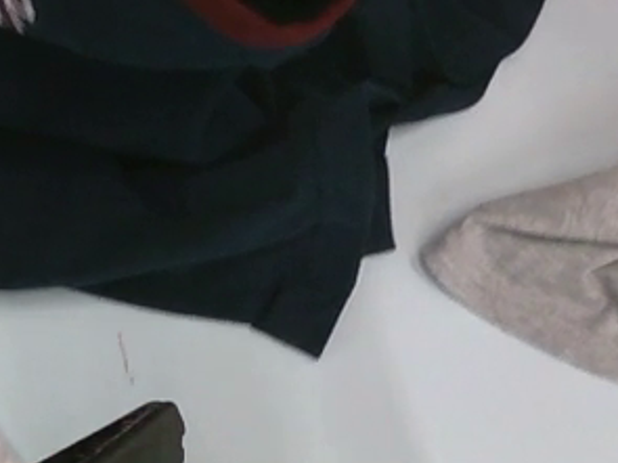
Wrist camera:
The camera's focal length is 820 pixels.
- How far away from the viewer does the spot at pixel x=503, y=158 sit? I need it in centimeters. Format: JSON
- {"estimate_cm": 41.7}
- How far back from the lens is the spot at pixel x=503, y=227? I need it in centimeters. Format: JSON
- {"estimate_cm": 37.3}
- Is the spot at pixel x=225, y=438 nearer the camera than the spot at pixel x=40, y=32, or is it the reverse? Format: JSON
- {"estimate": "spot at pixel x=40, y=32"}
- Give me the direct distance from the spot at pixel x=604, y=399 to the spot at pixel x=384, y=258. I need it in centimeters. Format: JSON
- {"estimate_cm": 12.3}
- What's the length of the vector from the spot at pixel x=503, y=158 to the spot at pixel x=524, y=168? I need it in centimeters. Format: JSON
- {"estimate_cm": 1.2}
